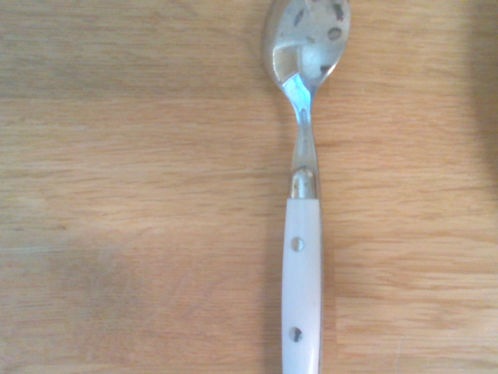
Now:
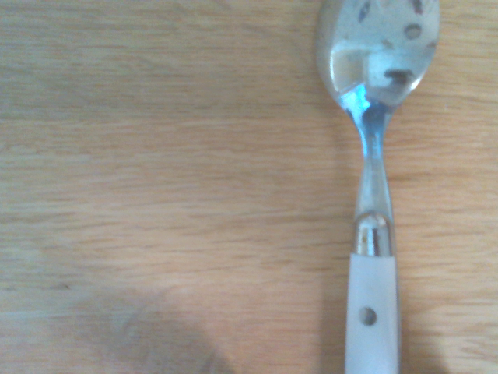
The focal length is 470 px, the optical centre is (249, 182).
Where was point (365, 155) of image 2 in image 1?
[298, 125]
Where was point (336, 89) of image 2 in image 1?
[277, 76]
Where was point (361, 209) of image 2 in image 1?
[295, 165]
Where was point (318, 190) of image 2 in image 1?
[264, 153]
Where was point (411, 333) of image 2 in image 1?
[336, 264]
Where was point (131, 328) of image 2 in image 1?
[115, 261]
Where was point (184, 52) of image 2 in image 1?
[161, 48]
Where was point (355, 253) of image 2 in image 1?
[290, 197]
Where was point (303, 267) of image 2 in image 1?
[252, 214]
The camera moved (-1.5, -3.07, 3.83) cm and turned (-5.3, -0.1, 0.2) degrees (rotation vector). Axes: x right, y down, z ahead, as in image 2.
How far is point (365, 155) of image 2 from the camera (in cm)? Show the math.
In image 1: (298, 125)
Lens distortion: small
Without the rotation = (298, 125) rotated by (5.3, 0.1, -0.2) degrees = (299, 80)
Parallax in y = 80 - 155 = -75 px
Pixels from centre = 80 - 182 = -102 px
Depth = (focal length * move down - pixels from centre * move ahead) / parallax = (470 * (-3.07) - (-102) * 3.83) / (-75) = (-1442.9 - (-390.66)) / (-75) = -1052.24 / (-75) = 14.0 cm
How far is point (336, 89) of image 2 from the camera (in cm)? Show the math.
In image 1: (277, 76)
Lens distortion: small
Without the rotation = (277, 76) rotated by (5.3, 0.1, -0.2) degrees = (278, 29)
Parallax in y = 29 - 89 = -60 px
Pixels from centre = 29 - 182 = -153 px
Depth = (focal length * move down - pixels from centre * move ahead) / parallax = (470 * (-3.07) - (-153) * 3.83) / (-60) = (-1442.9 - (-585.99)) / (-60) = -856.91 / (-60) = 14.3 cm
